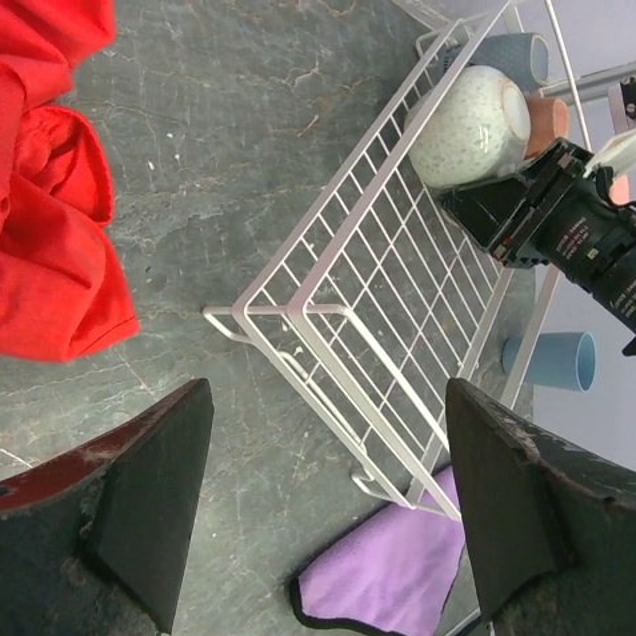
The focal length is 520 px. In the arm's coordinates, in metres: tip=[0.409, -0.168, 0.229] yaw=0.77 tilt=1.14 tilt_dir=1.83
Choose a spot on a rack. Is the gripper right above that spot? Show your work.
Rack: at (372, 307)
Going straight down, the gripper lands at: (55, 363)
Error right in the picture ≈ 0.288 m
Error up in the picture ≈ 0.043 m
Picture right, in the arm's axes = (cos(yaw), sin(yaw)) = (cos(0.77), sin(0.77)) = (0.718, 0.696)
Picture up, in the arm's axes = (-sin(yaw), cos(yaw)) = (-0.696, 0.718)
Move = error right × picture right + error up × picture up = 0.288 × (0.718, 0.696) + 0.043 × (-0.696, 0.718) = (0.177, 0.231) m
Goal = tip + move = (0.409, -0.168) + (0.177, 0.231) = (0.586, 0.063) m
Distance to move = √(0.177² + 0.231²) = 0.291 m
Lined up (within 0.02 m)? 0.291 ≥ 0.02, so no
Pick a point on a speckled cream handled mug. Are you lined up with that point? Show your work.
Speckled cream handled mug: at (474, 139)
Going straight down, the gripper lands at: (55, 363)
Error right in the picture ≈ 0.263 m
Error up in the picture ≈ 0.169 m
Picture right, in the arm's axes = (cos(yaw), sin(yaw)) = (cos(0.77), sin(0.77)) = (0.718, 0.696)
Picture up, in the arm's axes = (-sin(yaw), cos(yaw)) = (-0.696, 0.718)
Move = error right × picture right + error up × picture up = 0.263 × (0.718, 0.696) + 0.169 × (-0.696, 0.718) = (0.071, 0.304) m
Goal = tip + move = (0.409, -0.168) + (0.071, 0.304) = (0.480, 0.136) m
Distance to move = √(0.071² + 0.304²) = 0.312 m
Lined up (within 0.02 m)? 0.312 ≥ 0.02, so no
